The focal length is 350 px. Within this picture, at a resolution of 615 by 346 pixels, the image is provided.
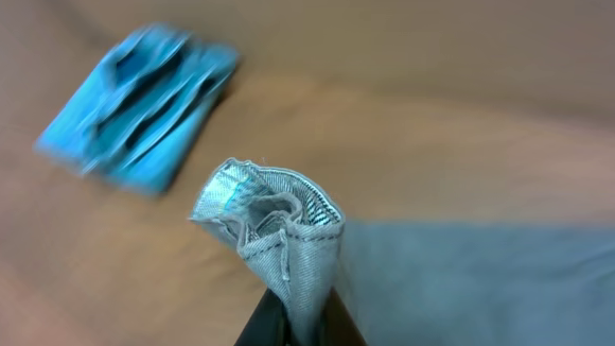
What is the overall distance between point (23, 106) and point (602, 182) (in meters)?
0.824

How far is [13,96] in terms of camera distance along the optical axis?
0.580m

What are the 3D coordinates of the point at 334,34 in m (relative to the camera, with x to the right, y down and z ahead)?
(0.029, -0.146, 0.366)

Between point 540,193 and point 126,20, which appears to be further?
point 126,20

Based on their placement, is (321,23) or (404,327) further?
(321,23)

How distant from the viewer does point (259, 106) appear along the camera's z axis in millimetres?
449

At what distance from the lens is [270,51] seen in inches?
16.82

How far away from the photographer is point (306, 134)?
403 mm

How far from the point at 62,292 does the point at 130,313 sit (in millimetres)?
100

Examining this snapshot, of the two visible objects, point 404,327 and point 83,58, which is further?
point 83,58

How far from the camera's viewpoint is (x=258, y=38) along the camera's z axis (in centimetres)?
41.8

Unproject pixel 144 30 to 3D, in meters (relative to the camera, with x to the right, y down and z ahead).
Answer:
(-0.237, -0.207, 0.494)

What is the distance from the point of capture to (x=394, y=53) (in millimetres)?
353

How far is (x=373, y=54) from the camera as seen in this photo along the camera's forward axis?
36.7 centimetres

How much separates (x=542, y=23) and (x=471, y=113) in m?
0.107

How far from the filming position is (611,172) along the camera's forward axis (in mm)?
296

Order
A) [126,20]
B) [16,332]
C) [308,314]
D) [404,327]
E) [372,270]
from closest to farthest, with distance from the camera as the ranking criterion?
[308,314] < [404,327] < [372,270] < [16,332] < [126,20]

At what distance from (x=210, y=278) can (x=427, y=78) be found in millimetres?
301

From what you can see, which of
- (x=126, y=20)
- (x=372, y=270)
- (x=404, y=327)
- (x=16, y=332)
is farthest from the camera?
(x=126, y=20)

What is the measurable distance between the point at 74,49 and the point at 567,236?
2.646ft

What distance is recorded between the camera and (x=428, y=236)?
304 mm

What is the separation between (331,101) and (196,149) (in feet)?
0.591

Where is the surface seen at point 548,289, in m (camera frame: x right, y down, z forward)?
(0.182, 0.088, 0.259)
